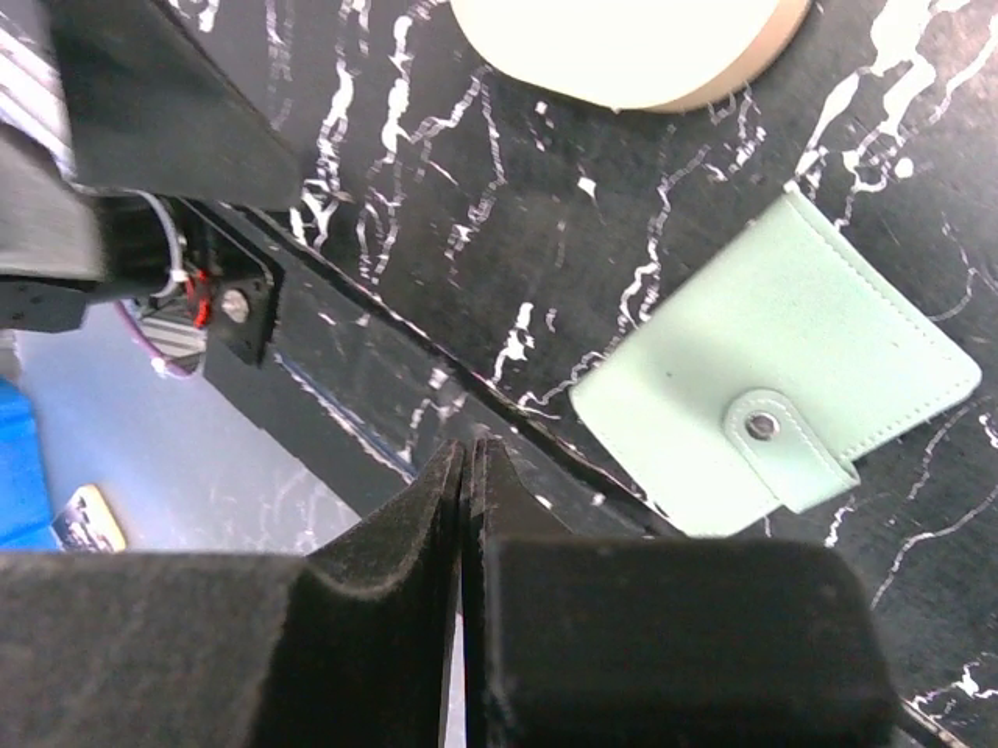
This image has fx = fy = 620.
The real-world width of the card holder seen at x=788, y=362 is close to 0.10 metres.
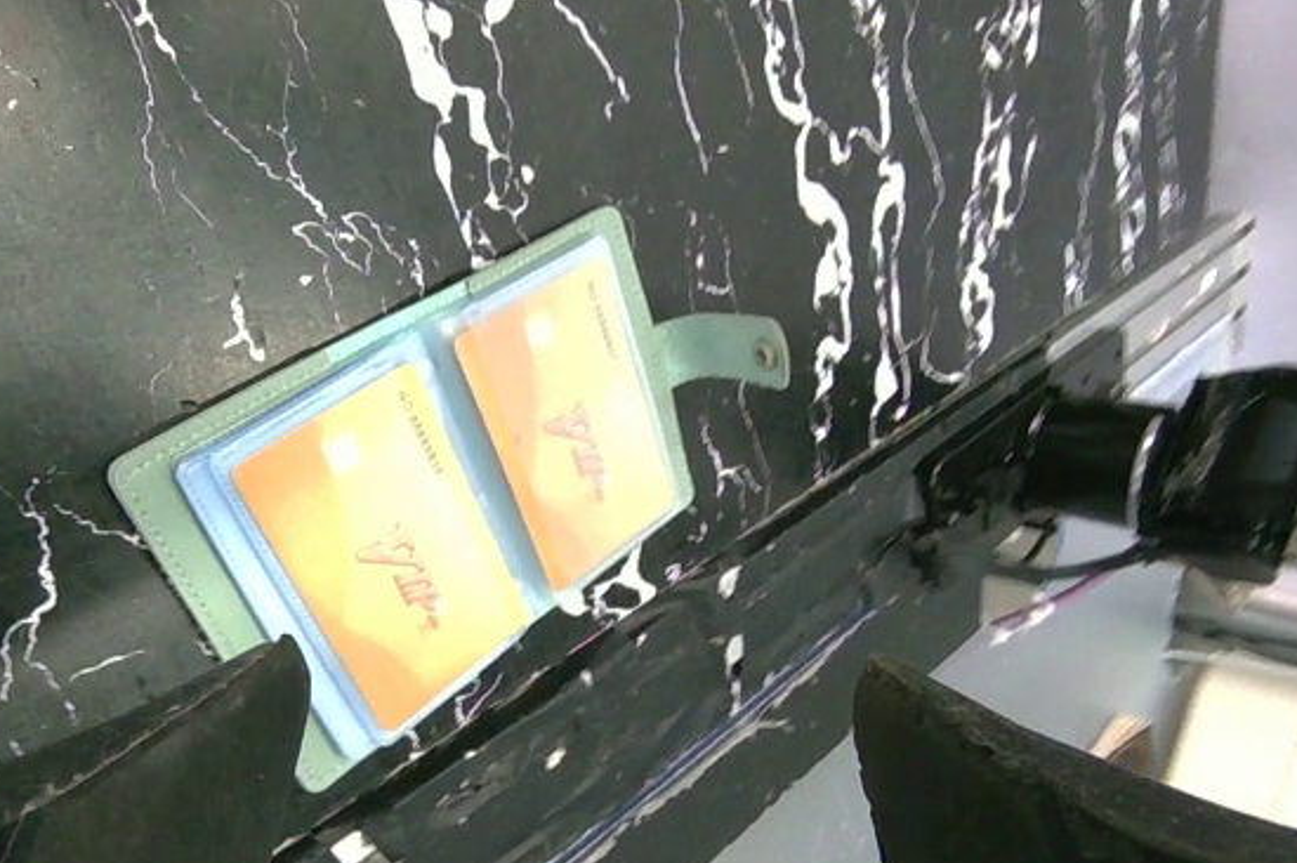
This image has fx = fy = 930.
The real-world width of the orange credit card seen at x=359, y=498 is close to 0.05 metres.
